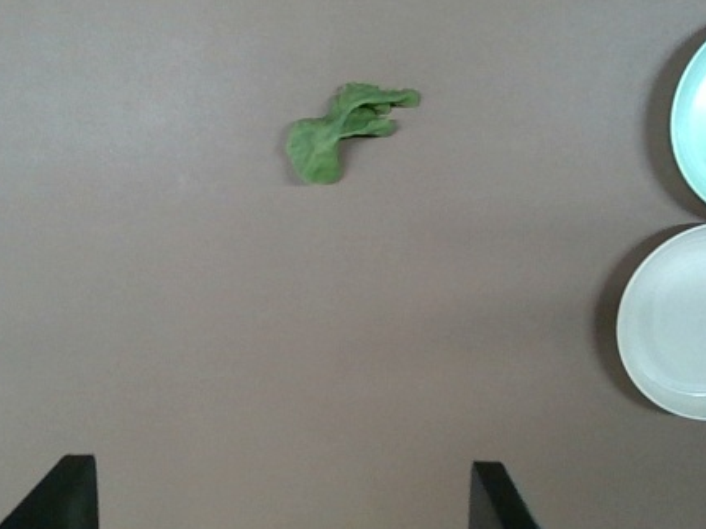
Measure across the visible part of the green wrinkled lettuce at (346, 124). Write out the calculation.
Physical span ~ 11.2 cm
Edge pixels: (295, 169), (387, 90)
Span in pixels = sqrt((387 - 295)**2 + (169 - 90)**2) = 121 px
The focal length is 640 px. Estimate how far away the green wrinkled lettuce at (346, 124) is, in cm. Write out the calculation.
Distance from the camera = focal length * physical span / span in pixels = 640 * 11.2 / 121 = 59.2 cm
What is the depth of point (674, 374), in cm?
63.0
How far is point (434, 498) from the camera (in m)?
0.668
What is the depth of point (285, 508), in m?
0.675
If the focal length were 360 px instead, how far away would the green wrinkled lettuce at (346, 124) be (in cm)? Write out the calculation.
Distance from the camera = focal length * physical span / span in pixels = 360 * 11.2 / 121 = 33.3 cm
